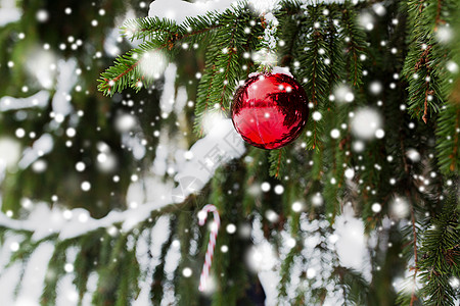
From where this photo was taken, how far away is the red christmas ball ornament located at <270, 110>? Round it. Spell it out.
twenty-one inches
From where this photo was taken, how far away is the surface at <304, 256>? Round it. Spell it out.
thirty inches
From where this photo was taken, how far away is the surface at <132, 63>? Round it. Spell it out.
twenty-three inches
From where this photo was taken, how far away is the surface at <412, 150>? Round it. Spell it out.
twenty-nine inches
